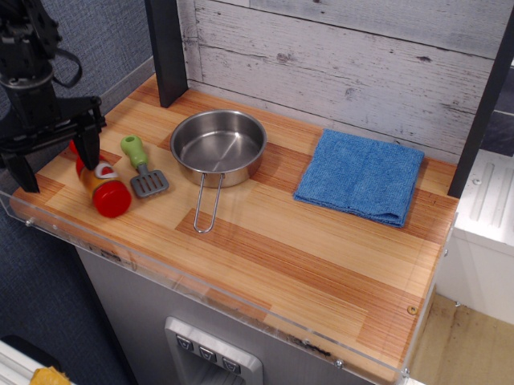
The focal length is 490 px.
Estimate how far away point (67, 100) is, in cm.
42.4
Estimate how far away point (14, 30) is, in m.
0.349
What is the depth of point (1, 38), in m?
0.341
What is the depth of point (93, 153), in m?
0.445
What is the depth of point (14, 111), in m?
0.410
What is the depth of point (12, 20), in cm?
35.8
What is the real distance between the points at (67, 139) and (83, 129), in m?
0.017
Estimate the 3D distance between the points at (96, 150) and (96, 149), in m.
0.001
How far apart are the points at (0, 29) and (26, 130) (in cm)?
8.1
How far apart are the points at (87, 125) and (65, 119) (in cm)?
2.1
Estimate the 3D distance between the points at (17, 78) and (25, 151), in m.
0.071
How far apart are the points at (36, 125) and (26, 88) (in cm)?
4.1
